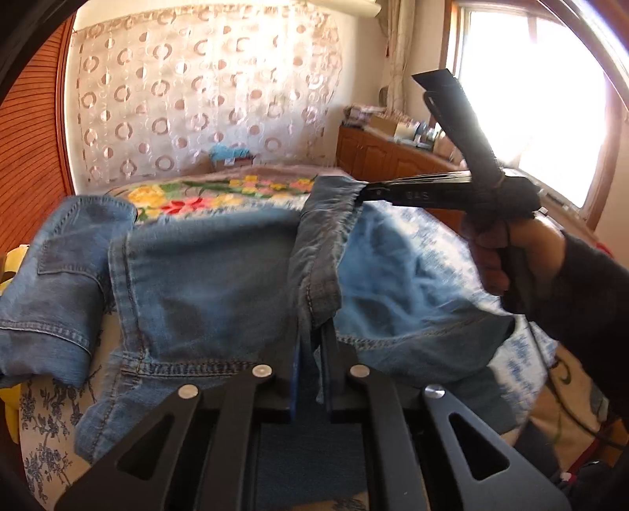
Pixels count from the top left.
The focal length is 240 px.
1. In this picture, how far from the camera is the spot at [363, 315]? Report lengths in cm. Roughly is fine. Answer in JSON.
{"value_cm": 18}
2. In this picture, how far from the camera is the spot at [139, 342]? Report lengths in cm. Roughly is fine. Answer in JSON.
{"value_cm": 13}
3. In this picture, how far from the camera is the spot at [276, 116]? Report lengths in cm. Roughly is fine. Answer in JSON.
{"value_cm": 174}
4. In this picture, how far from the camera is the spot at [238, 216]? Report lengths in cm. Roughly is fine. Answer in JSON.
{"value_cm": 21}
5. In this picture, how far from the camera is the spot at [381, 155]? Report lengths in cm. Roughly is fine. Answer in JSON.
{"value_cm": 170}
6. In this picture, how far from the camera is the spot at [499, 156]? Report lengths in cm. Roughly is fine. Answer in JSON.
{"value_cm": 123}
